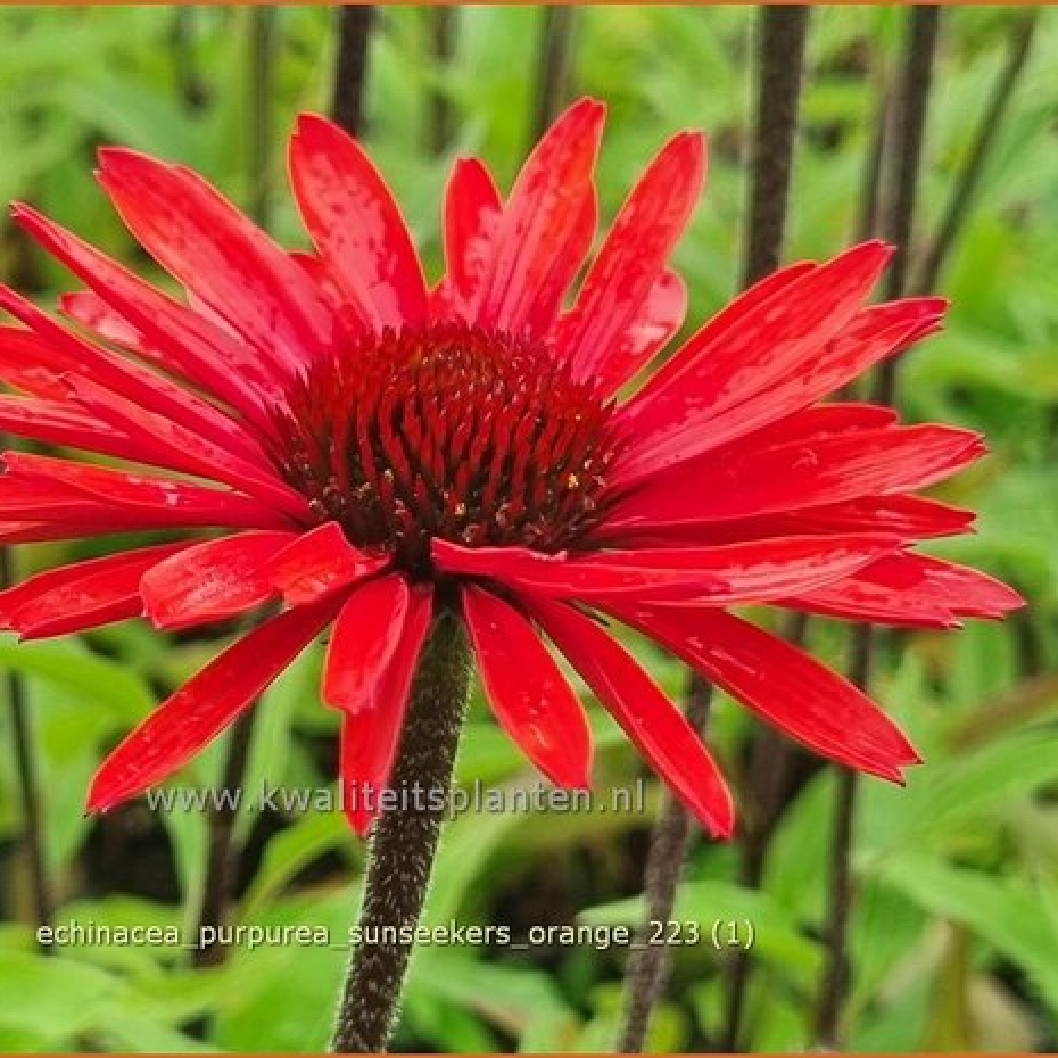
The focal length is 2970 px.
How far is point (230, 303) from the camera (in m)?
0.286
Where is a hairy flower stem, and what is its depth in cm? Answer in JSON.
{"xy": [879, 387], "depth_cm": 37.2}
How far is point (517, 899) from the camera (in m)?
0.483
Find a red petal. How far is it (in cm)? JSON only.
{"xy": [813, 519], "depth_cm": 26.5}
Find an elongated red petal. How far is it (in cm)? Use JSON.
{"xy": [674, 567], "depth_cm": 23.9}
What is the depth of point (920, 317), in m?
0.261
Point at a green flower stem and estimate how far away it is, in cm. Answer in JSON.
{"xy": [406, 840], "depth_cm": 25.5}
